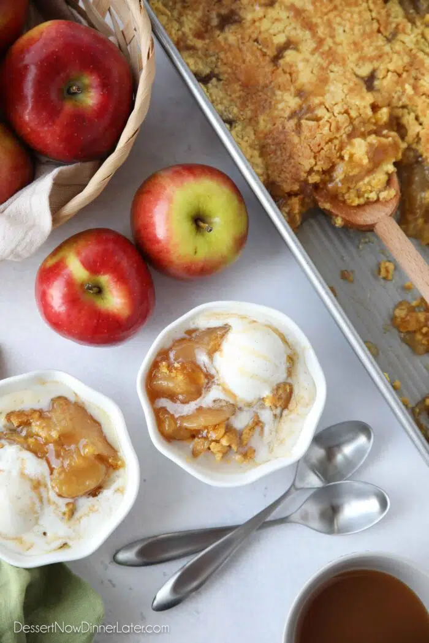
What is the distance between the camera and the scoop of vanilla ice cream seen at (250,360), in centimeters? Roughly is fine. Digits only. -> 62
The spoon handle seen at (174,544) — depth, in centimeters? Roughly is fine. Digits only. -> 64
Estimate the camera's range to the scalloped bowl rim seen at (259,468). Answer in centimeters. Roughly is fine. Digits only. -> 62
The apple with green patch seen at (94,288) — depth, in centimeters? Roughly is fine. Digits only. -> 61
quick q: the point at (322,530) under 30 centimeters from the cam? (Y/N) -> N
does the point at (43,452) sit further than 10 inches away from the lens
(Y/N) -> Y
